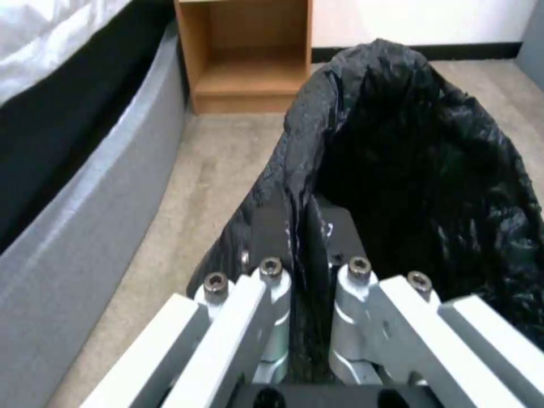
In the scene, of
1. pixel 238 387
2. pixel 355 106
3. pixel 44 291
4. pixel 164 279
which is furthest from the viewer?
pixel 164 279

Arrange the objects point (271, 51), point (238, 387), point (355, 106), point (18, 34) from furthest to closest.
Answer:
1. point (271, 51)
2. point (18, 34)
3. point (355, 106)
4. point (238, 387)

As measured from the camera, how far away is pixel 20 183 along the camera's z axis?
16.05 inches

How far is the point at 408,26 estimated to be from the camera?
107.7 centimetres

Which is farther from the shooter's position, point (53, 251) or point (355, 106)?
point (53, 251)

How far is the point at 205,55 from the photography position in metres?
1.038

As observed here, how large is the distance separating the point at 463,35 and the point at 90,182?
51.80 inches

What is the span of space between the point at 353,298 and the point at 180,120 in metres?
0.873

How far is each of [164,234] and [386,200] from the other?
553mm

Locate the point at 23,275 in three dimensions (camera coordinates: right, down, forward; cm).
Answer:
(-35.2, 7.6, 39.2)

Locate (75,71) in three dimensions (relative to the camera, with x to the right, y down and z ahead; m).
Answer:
(-0.349, -0.178, 0.492)

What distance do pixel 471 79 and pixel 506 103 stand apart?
147mm

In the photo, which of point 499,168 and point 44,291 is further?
point 44,291

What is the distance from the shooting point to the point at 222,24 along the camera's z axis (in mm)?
1109

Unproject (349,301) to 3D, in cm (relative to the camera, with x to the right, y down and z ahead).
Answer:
(2.5, 2.3, 8.9)

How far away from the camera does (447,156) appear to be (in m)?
0.219

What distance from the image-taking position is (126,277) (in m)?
0.595

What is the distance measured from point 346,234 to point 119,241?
0.579m

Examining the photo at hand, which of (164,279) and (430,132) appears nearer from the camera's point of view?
(430,132)

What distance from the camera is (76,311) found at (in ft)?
1.589

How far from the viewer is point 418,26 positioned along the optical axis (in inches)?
42.30

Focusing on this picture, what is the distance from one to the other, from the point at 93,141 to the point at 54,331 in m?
0.262

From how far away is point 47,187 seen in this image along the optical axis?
0.449m
